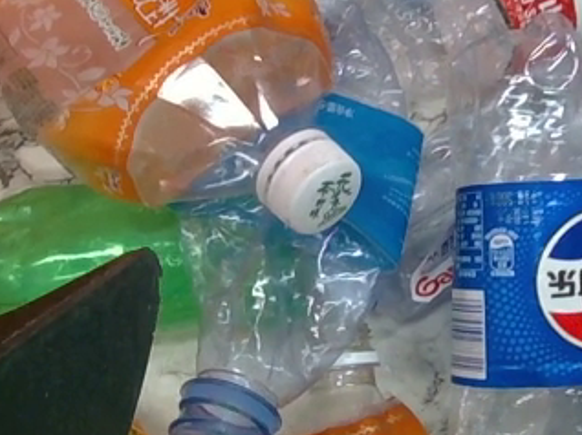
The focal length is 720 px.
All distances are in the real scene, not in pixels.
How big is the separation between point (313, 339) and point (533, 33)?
5.58 inches

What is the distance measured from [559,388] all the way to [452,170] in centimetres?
9.4

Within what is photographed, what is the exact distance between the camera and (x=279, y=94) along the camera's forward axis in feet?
0.793

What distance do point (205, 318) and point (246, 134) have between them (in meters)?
0.062

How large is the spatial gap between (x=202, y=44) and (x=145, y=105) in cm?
2.6

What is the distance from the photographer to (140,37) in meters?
0.270

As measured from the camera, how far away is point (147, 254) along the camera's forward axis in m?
0.152

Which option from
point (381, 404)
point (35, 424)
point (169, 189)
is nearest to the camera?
point (35, 424)

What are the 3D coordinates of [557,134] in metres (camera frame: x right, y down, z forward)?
(0.100, -0.031, 0.259)

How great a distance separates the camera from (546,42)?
257mm

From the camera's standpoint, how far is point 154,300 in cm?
15.5

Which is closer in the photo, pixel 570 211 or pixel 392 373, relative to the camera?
pixel 570 211

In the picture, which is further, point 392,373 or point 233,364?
point 392,373

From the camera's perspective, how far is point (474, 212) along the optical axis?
26.4 cm

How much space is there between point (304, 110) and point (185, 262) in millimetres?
69

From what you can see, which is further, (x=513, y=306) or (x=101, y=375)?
(x=513, y=306)

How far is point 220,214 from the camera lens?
26.2 centimetres

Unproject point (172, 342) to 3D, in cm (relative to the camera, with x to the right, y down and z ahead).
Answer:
(-4.9, 5.3, 31.8)

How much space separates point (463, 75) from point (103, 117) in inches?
5.37

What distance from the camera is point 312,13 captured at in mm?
272

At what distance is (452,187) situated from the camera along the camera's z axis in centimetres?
28.9

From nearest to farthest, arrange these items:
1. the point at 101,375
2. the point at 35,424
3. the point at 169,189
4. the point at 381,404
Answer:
the point at 35,424, the point at 101,375, the point at 169,189, the point at 381,404

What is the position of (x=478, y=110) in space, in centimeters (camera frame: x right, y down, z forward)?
(7.2, -4.1, 26.9)
